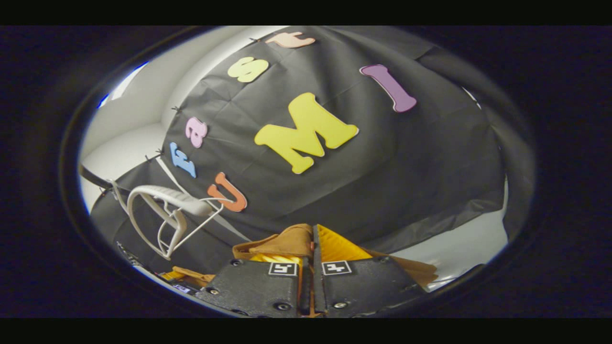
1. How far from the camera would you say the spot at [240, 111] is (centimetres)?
47.2
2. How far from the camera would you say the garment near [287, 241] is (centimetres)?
10.7
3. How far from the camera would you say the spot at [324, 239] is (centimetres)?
11.4
